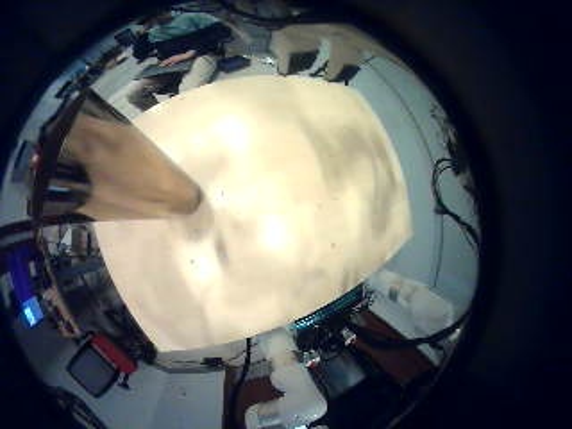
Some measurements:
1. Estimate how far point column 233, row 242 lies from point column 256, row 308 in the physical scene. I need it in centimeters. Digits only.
19.0
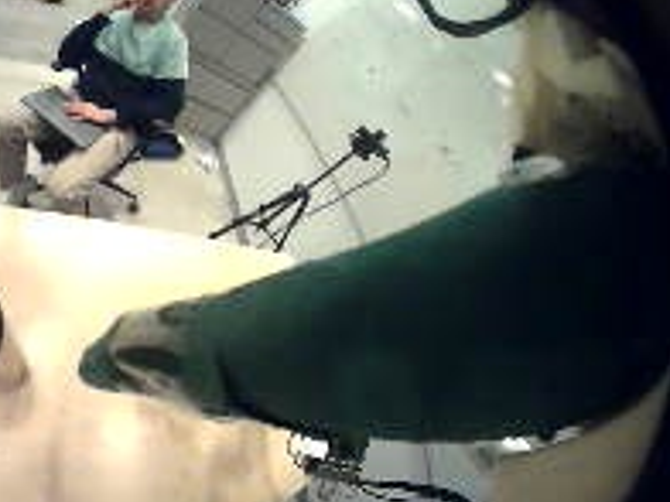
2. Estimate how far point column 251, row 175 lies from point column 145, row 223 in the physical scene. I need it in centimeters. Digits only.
90.1
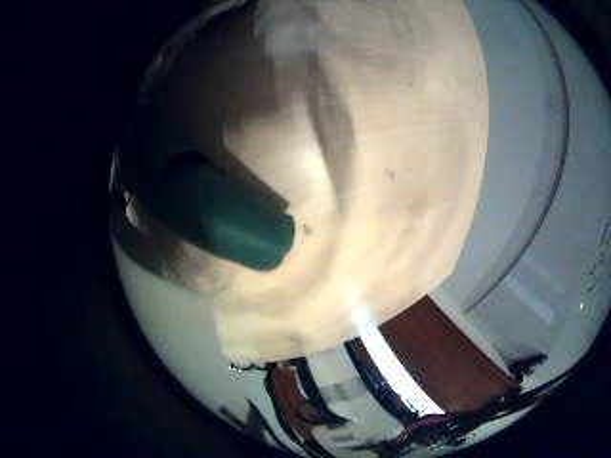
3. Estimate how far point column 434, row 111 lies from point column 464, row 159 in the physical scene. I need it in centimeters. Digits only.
6.8
